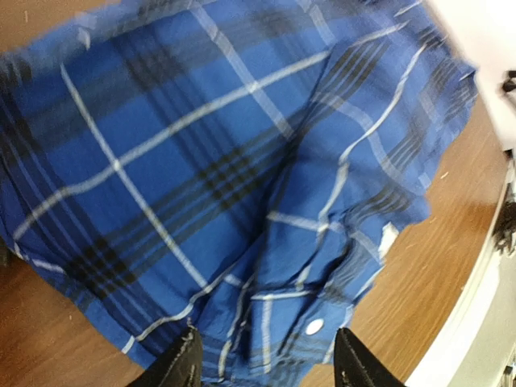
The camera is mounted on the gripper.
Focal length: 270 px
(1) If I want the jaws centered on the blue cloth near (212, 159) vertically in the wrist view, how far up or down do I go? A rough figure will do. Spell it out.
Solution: four centimetres up
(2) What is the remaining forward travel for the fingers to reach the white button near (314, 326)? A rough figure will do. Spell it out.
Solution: seven centimetres
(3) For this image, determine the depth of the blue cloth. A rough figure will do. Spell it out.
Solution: nineteen centimetres
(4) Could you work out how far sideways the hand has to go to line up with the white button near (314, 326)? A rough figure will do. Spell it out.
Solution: four centimetres to the right
